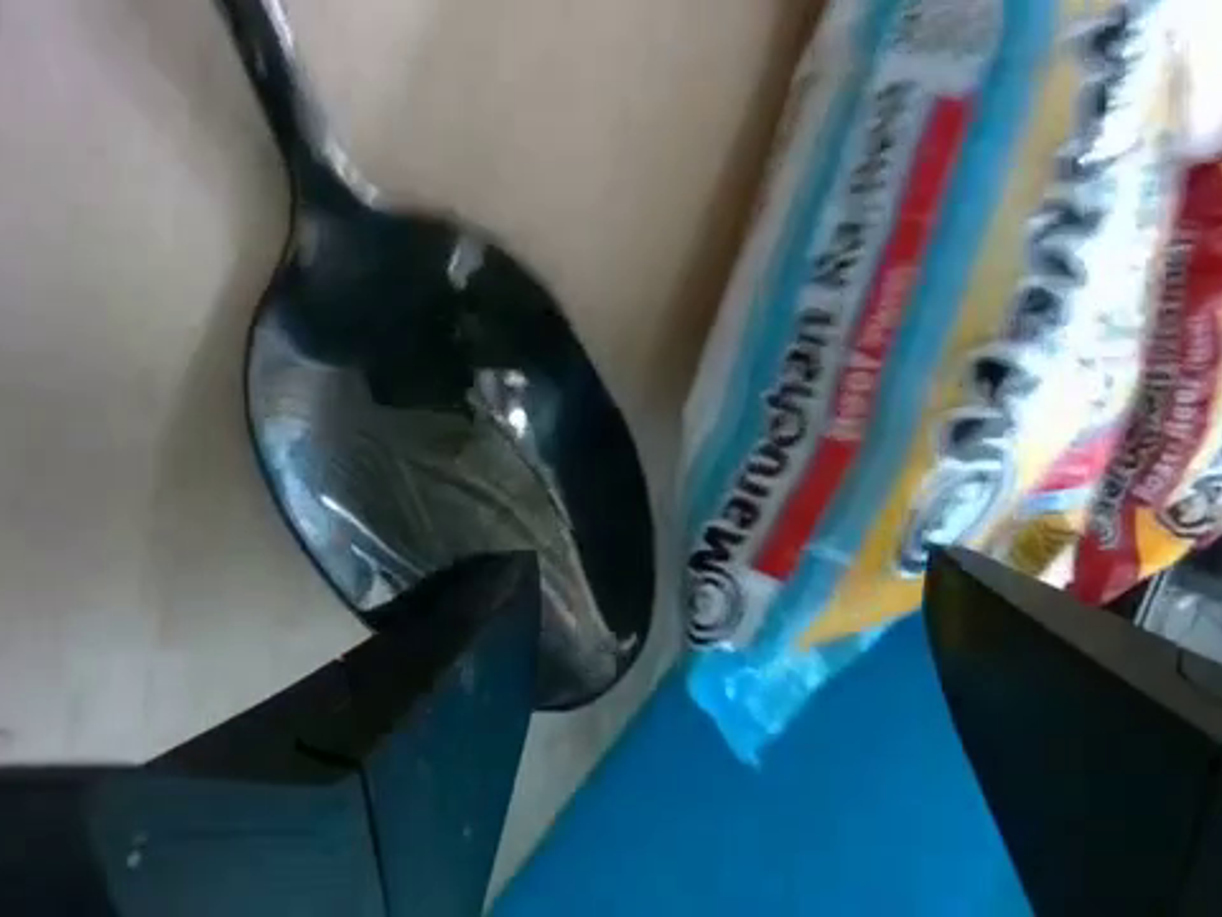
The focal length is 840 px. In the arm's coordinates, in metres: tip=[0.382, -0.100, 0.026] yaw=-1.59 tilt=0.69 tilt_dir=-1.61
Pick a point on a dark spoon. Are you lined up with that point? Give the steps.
Dark spoon: at (449, 485)
Going straight down, the gripper lands at: (668, 549)
Gap right in the picture: about -0.028 m
Gap up in the picture: about 0.015 m
Picture right, in the arm's axes = (cos(yaw), sin(yaw)) = (cos(-1.59), sin(-1.59)) = (-0.019, -1.000)
Picture up, in the arm's axes = (-sin(yaw), cos(yaw)) = (1.000, -0.019)
Move = gap right * picture right + gap up * picture up = -0.028 * (-0.019, -1.000) + 0.015 * (1.000, -0.019) = (0.016, 0.028) m
Target = tip + move = (0.382, -0.100) + (0.016, 0.028) = (0.398, -0.072) m
Distance to move = sqrt(0.016^2 + 0.028^2) = 0.032 m
Lined up (within 0.02 m)? 0.032 >= 0.02, so no
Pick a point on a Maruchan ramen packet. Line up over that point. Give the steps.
Maruchan ramen packet: at (884, 436)
Going straight down, the gripper lands at: (668, 549)
Gap right in the picture: about 0.021 m
Gap up in the picture: about 0.018 m
Picture right, in the arm's axes = (cos(yaw), sin(yaw)) = (cos(-1.59), sin(-1.59)) = (-0.019, -1.000)
Picture up, in the arm's axes = (-sin(yaw), cos(yaw)) = (1.000, -0.019)
Move = gap right * picture right + gap up * picture up = 0.021 * (-0.019, -1.000) + 0.018 * (1.000, -0.019) = (0.018, -0.021) m
Target = tip + move = (0.382, -0.100) + (0.018, -0.021) = (0.400, -0.121) m
Distance to move = sqrt(0.018^2 + (-0.021)^2) = 0.028 m
Already lined up (within 0.02 m)? 0.028 >= 0.02, so no
